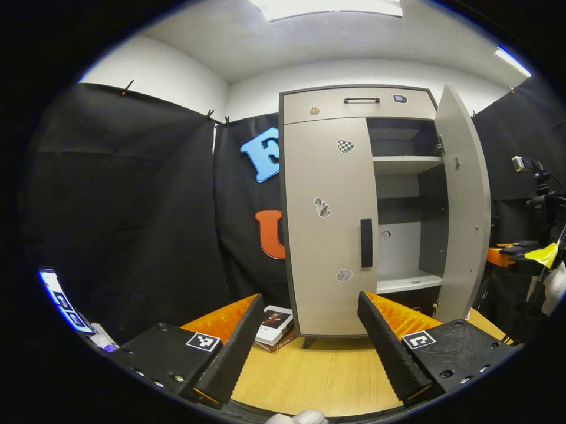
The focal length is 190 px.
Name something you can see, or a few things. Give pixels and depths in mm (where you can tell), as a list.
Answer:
- shelves [407,165]: 483 mm
- table [316,377]
- tripod [528,165]
- black vertical handle [365,242]: 443 mm
- grey shoe cabinet [360,109]: 450 mm

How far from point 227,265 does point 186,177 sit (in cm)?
61.5

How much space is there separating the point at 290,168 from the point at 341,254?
305 mm

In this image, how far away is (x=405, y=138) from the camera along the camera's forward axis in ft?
1.956

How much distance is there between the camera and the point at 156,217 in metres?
0.721

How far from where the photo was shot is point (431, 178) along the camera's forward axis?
50.2 centimetres

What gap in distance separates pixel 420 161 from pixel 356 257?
0.374m

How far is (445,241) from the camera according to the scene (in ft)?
1.383

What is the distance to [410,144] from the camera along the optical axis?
0.622 m

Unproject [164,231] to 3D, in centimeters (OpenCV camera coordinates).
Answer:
(-55.8, 9.5, 75.4)

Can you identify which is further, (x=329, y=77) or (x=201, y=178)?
(x=329, y=77)

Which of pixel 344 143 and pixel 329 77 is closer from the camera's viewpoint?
pixel 344 143

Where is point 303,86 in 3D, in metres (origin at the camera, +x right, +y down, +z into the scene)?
(0.122, -1.280, 1.332)

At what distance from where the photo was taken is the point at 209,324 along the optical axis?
0.312 ft

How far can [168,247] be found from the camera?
29.97 inches

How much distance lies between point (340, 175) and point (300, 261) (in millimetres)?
293

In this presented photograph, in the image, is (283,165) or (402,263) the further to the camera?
(402,263)

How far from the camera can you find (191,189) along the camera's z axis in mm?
902
